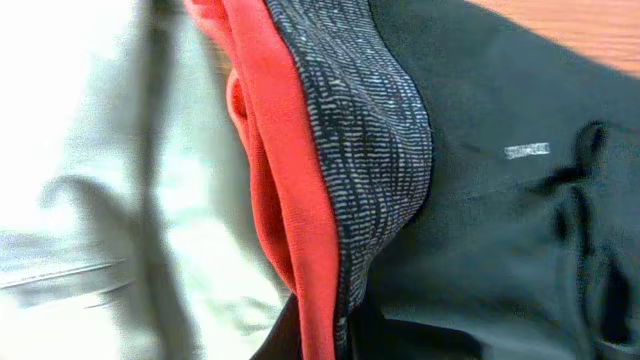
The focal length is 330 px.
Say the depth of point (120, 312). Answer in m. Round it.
around 0.14 m
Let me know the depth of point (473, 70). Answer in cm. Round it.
around 22 cm
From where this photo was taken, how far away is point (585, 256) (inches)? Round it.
around 8 in
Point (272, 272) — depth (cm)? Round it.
around 19 cm
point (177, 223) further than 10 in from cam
no
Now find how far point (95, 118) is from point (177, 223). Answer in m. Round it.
around 0.07 m
